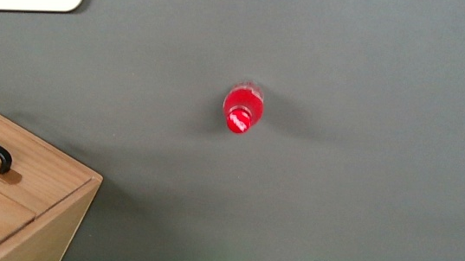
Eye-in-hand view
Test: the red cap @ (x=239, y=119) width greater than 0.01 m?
Yes
